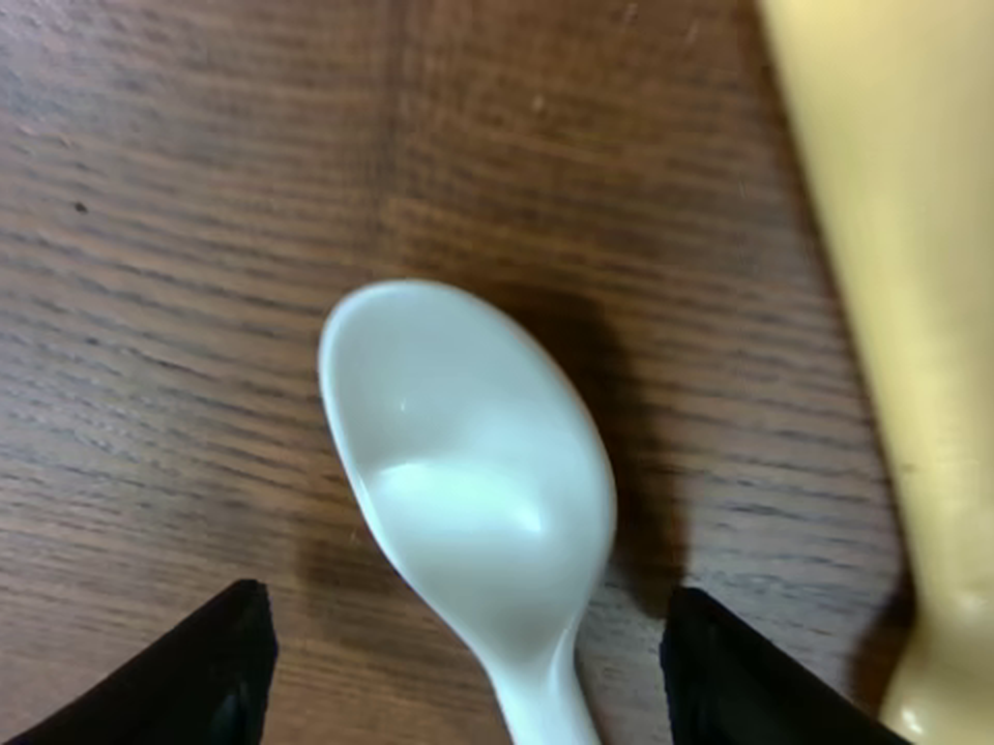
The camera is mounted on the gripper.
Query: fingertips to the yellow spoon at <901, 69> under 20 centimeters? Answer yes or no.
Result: Yes.
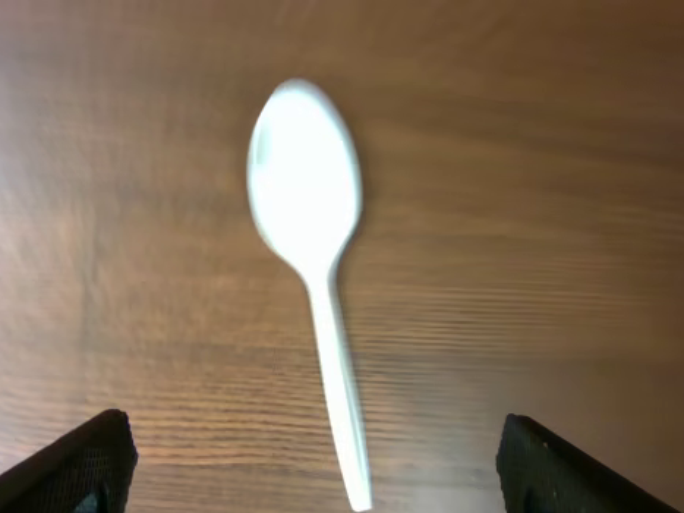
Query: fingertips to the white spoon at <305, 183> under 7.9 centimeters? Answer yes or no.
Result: No.
